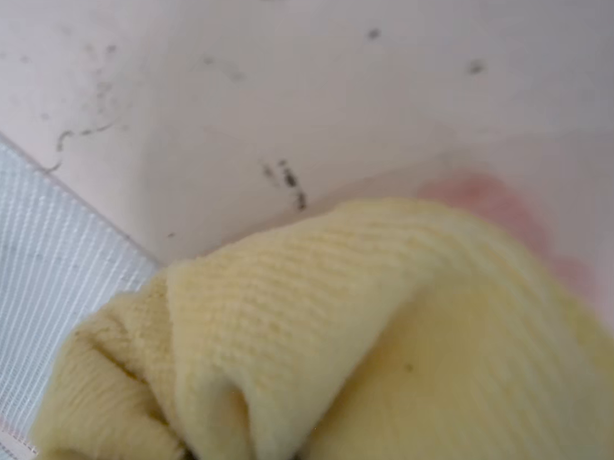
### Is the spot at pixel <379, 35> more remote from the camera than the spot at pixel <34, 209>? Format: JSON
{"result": false}

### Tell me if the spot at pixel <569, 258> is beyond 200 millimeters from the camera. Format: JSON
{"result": false}

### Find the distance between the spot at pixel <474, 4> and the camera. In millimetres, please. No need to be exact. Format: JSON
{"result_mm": 70}

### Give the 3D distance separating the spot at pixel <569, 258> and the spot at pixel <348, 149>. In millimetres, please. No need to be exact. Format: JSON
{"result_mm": 49}

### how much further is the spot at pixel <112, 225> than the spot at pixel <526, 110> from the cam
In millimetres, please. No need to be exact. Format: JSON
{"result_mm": 28}

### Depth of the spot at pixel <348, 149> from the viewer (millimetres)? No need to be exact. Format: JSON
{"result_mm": 84}

